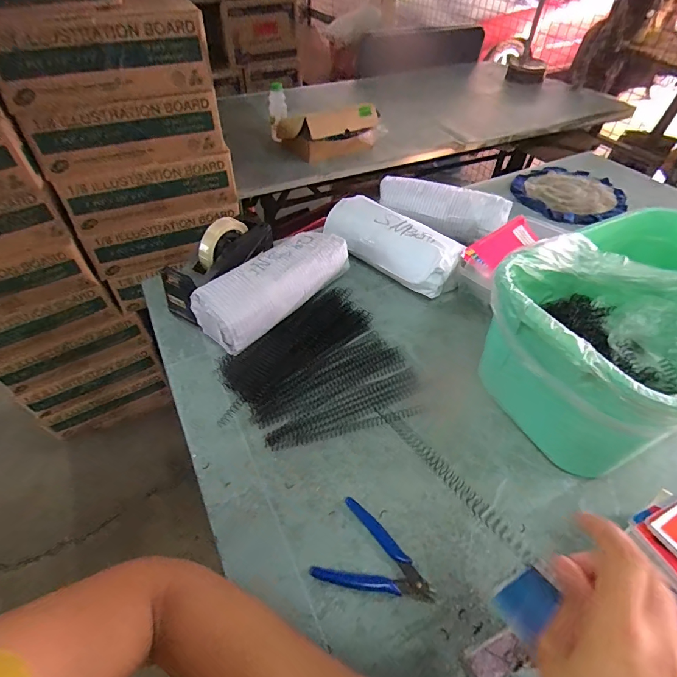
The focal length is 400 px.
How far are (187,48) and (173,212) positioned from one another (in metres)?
0.40

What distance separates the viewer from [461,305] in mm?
694

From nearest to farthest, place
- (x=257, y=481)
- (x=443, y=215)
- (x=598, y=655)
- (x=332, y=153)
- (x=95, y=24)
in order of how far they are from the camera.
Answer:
(x=598, y=655) → (x=257, y=481) → (x=443, y=215) → (x=95, y=24) → (x=332, y=153)

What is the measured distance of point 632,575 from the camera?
197 millimetres

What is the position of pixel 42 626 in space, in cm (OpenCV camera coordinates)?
(-18.5, 18.0, 24.7)

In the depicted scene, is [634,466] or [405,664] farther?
[634,466]

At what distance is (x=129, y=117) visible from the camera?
100.5 cm

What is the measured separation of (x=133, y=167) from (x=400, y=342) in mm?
878

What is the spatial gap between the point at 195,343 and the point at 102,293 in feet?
2.43

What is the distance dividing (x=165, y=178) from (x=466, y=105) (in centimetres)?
187.7

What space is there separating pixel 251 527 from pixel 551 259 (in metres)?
0.48

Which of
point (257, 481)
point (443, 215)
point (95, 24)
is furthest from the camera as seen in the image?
point (95, 24)

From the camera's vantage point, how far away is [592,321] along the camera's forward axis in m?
0.56

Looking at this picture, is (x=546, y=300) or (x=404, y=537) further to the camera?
(x=546, y=300)

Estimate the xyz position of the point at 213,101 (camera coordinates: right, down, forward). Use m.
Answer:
(-0.320, -0.606, 1.015)

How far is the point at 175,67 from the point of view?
3.012 ft

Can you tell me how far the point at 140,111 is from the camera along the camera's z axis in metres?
1.01

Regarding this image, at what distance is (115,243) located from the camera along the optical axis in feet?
3.70

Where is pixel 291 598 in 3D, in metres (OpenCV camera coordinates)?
(-0.047, 0.262, 0.400)

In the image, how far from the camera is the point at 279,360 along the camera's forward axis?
1.934 ft

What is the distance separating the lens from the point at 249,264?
65.2cm

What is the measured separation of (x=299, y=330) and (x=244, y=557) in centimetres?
31.6
